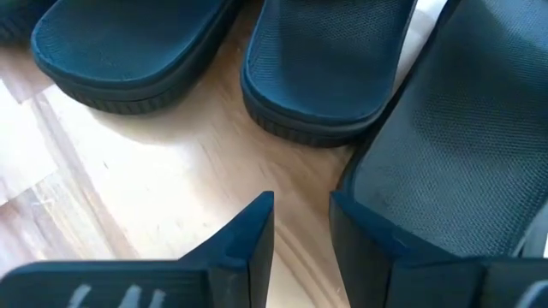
Question: Would telling the robot to swing its gripper leftward in the camera frame send it toward it or away from it, with respect to the outermost black slide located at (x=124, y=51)?
Answer: toward it

Question: If the gripper closed right now aiming at the outermost black slide, on which side of the outermost black slide, from the camera's view, would the gripper close, left or right?
Answer: right

